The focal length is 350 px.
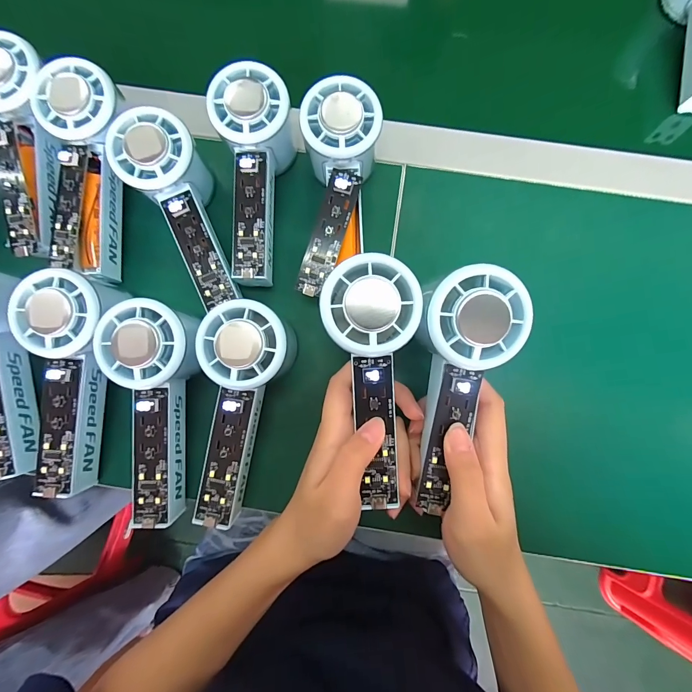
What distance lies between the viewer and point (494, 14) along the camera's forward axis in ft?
1.889

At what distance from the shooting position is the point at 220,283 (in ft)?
0.840

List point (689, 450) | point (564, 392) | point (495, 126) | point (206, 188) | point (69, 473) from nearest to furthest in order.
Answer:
point (69, 473)
point (206, 188)
point (689, 450)
point (564, 392)
point (495, 126)

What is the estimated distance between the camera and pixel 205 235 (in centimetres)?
25.8

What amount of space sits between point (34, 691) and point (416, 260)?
1.360ft

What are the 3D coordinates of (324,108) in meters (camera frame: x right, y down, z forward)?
(-0.015, -0.165, 0.243)

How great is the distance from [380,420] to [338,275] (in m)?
0.088

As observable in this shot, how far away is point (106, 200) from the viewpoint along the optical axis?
0.267m

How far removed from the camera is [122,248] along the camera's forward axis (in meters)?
0.287

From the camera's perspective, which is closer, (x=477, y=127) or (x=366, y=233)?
(x=366, y=233)

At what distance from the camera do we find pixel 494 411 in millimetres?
221

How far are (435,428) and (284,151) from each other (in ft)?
0.800

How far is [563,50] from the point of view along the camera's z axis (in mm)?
535

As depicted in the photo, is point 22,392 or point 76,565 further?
point 76,565

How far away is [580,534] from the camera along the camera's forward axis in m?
0.561

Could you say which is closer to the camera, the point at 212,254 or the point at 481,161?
the point at 212,254

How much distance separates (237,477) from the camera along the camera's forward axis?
0.235m

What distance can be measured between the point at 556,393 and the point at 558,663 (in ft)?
1.459

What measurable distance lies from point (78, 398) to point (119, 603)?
770 mm

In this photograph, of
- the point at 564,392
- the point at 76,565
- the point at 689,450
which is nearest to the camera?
the point at 689,450

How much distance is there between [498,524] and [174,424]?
0.216m

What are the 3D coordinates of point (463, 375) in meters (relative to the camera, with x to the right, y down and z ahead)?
(0.070, 0.017, 0.207)

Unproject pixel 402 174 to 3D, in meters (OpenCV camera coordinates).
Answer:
(0.048, -0.148, 0.302)
